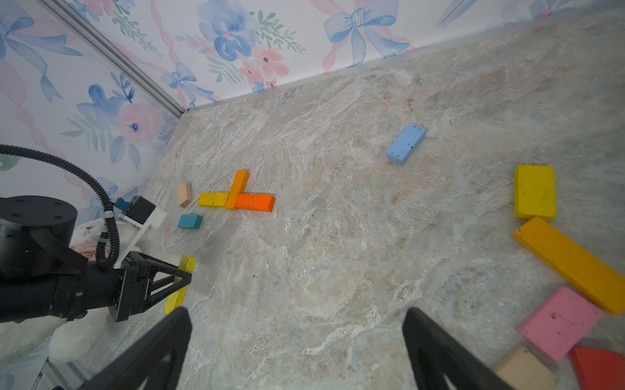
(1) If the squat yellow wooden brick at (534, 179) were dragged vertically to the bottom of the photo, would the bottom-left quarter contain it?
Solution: no
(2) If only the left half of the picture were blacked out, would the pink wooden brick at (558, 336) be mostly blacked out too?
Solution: no
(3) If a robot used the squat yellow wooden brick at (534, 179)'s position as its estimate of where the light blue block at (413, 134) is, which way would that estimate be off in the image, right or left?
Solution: right
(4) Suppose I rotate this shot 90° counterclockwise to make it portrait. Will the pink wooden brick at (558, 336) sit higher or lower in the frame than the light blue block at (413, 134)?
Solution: higher
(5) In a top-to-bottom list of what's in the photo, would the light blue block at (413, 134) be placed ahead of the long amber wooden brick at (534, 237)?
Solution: yes
